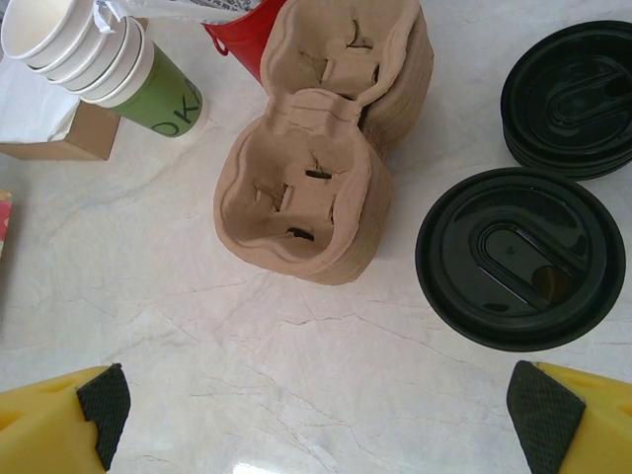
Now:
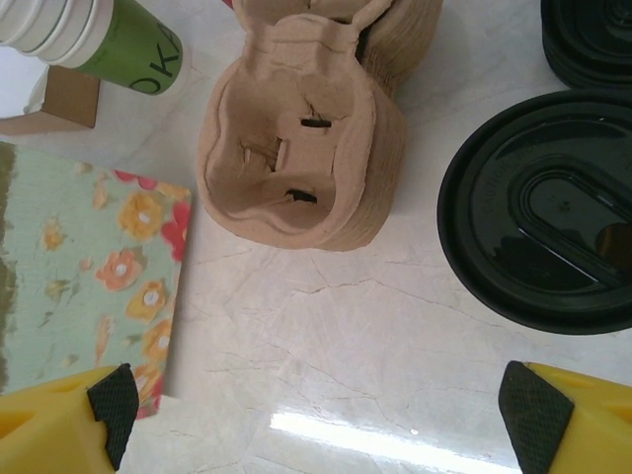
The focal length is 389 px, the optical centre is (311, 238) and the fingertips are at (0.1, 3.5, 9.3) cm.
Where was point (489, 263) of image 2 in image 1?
[454, 291]
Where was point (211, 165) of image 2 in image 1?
[228, 200]
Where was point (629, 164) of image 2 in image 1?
[556, 222]
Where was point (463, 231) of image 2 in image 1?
[435, 266]
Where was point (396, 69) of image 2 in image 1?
[387, 138]
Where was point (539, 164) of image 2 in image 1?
[493, 218]
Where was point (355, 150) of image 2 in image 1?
[352, 198]
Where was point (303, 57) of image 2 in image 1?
[315, 121]
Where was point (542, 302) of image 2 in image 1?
[494, 323]
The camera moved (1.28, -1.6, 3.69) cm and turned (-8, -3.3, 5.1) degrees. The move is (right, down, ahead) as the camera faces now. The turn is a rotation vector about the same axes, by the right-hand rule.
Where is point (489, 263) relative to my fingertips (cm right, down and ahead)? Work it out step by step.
Match in image 1: (454, 291)
Lens distortion: small
Corrected for the turn = (454, 291) rotated by (8, 3.3, -5.1) degrees = (481, 223)
Shift in y = 223 - 263 = -40 px
Pixels from centre = 223 - 238 = -15 px
Depth = (focal length * move down - pixels from centre * move ahead) / shift = (389 * (-1.6) - (-15) * 3.69) / (-40) = (-622.4 - (-55.35)) / (-40) = -567.05 / (-40) = 14.2 cm
Right of the camera = (x - centre x) * depth / focal length = (489 - 311) * 14.2 / 389 = 6.5 cm
Down from the camera = (y - centre y) * depth / focal length = (263 - 238) * 14.2 / 389 = 0.9 cm
Offset = (right, down, depth) - fingertips = (6.5, 0.9, 14.2) - (0.1, 3.5, 9.3) = (6.4, -2.6, 4.9) cm
Between the fingers? no
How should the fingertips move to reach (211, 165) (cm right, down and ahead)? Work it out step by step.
Match in image 1: (228, 200)
Lens distortion: small
Corrected for the turn = (228, 200) rotated by (8, 3.3, -5.1) degrees = (244, 152)
Shift in x = 244 - 211 = 33 px
Pixels from centre = 244 - 311 = -67 px
Depth = (focal length * move right - pixels from centre * move ahead) / shift = (389 * 1.28 - (-67) * 3.69) / 33 = (497.92 - (-247.23)) / 33 = 745.15 / 33 = 22.6 cm
Right of the camera = (x - centre x) * depth / focal length = (211 - 311) * 22.6 / 389 = -5.8 cm
Down from the camera = (y - centre y) * depth / focal length = (165 - 238) * 22.6 / 389 = -4.2 cm
Offset = (right, down, depth) - fingertips = (-5.8, -4.2, 22.6) - (0.1, 3.5, 9.3) = (-5.9, -7.7, 13.3) cm
Between the fingers? no
